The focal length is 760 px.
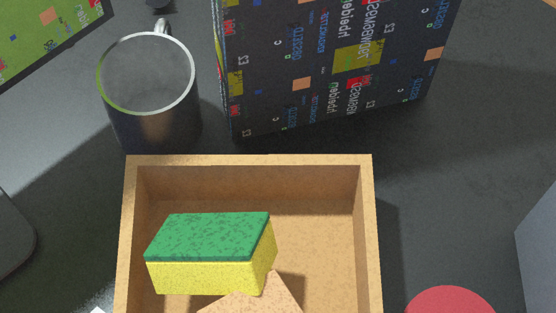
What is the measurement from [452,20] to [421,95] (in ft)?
0.384

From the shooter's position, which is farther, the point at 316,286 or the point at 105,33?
the point at 105,33

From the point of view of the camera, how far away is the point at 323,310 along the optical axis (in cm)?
63.6

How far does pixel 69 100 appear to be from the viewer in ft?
2.380

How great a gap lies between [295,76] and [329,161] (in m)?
0.078

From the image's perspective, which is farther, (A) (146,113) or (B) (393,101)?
(B) (393,101)

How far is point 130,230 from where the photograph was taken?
58.9 cm

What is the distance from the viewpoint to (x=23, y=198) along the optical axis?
0.680 m

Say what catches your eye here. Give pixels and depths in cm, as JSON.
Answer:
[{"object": "mug", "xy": [149, 87], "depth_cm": 72.5}, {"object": "sponge", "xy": [211, 253], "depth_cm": 54.5}]

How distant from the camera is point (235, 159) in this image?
61.7 centimetres

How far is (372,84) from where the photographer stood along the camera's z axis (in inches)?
26.92

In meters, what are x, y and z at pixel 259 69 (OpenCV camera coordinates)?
(-0.015, -0.070, 0.610)

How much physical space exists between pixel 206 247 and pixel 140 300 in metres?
0.109

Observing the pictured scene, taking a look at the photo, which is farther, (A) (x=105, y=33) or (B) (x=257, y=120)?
(A) (x=105, y=33)

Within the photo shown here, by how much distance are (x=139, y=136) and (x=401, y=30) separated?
237mm

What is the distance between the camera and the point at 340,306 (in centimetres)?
63.8

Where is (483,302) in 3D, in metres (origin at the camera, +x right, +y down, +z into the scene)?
(0.174, 0.123, 0.641)

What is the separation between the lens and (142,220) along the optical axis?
0.638 m
